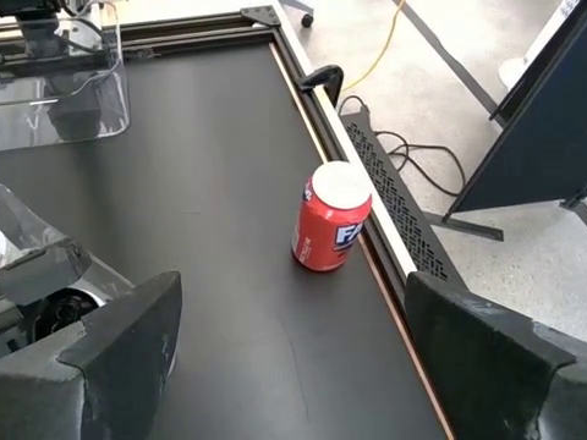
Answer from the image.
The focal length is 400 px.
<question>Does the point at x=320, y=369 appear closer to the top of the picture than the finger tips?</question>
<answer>No.</answer>
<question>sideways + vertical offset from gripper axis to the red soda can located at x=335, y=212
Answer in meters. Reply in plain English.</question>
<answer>To center the red soda can located at x=335, y=212 on the tool axis, the gripper moves 0.061m to the right and 0.061m down.</answer>
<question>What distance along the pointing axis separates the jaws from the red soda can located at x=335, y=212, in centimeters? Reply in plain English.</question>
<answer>To be level with the red soda can located at x=335, y=212, the gripper must still advance 24.0cm.</answer>
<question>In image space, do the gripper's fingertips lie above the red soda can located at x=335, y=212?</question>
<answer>No.</answer>
